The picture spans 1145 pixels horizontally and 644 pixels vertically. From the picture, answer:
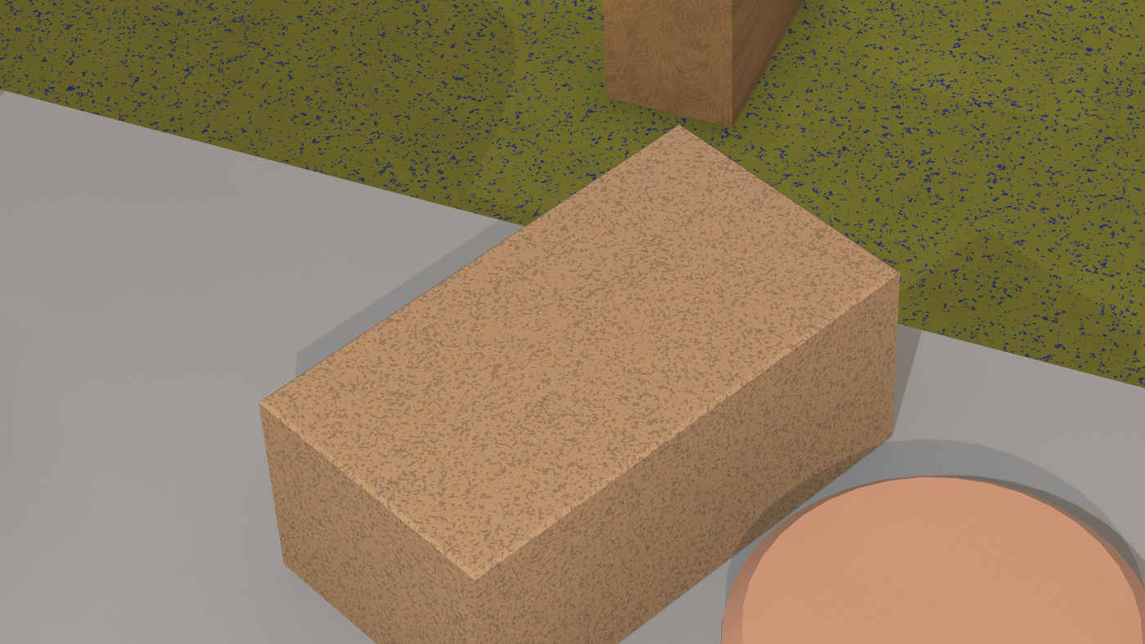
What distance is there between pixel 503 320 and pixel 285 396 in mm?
48

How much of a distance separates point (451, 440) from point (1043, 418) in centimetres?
14.5

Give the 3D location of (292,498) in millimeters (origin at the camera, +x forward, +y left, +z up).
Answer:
(658, 58, -36)

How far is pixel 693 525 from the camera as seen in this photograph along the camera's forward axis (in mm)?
658

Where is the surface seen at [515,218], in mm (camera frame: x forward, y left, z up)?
(2003, 36, 65)

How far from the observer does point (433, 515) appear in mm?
621

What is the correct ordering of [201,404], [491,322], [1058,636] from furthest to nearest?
[201,404], [491,322], [1058,636]

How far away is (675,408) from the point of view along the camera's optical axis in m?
0.638

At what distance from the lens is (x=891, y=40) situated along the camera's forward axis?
2109mm

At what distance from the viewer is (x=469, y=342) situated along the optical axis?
65.3 cm

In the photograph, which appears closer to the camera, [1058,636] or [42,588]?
[1058,636]

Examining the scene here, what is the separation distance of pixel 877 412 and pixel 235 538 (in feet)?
0.462

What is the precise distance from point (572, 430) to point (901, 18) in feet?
4.995

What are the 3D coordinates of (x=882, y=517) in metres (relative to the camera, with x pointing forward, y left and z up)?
(0.638, -0.062, -0.039)

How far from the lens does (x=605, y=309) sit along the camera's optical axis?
658mm

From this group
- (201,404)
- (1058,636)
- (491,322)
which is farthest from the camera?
(201,404)

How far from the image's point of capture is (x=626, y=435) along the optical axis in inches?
24.94

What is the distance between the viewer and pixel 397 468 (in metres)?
0.629

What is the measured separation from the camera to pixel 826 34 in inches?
83.31

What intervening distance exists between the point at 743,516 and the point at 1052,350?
1.260 meters

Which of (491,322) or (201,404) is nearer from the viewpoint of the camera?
(491,322)

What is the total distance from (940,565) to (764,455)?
52mm
